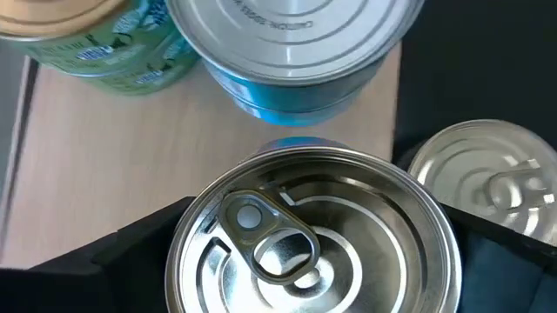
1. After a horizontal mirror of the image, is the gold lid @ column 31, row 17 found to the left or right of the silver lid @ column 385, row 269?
Right
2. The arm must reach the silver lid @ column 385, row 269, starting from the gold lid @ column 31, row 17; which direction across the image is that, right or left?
Right
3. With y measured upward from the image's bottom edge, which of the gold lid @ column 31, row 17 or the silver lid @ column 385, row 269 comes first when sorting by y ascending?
The silver lid
